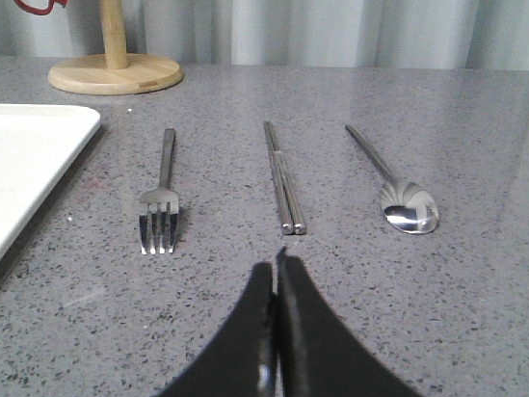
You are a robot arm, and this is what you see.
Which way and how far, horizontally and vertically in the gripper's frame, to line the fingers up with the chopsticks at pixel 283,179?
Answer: right by 0.6 cm, down by 6.2 cm
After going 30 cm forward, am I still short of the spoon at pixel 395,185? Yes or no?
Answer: no
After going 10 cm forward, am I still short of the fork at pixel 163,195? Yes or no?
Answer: yes
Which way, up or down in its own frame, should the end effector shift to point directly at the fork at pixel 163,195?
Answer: down
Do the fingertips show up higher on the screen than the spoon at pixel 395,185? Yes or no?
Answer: no
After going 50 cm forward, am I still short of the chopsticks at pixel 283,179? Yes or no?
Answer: no
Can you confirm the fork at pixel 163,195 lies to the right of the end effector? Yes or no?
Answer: no
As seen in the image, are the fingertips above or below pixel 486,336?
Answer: above
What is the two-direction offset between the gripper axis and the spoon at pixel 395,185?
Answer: right by 8.5 cm, down by 6.1 cm
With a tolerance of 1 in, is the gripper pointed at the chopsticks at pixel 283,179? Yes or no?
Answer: no
